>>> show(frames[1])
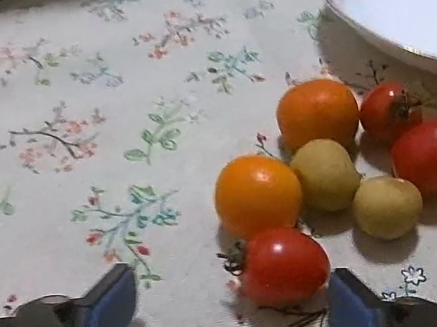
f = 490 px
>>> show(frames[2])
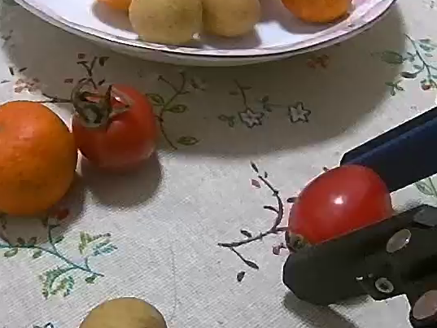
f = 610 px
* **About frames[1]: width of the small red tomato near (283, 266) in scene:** 2.9 centimetres
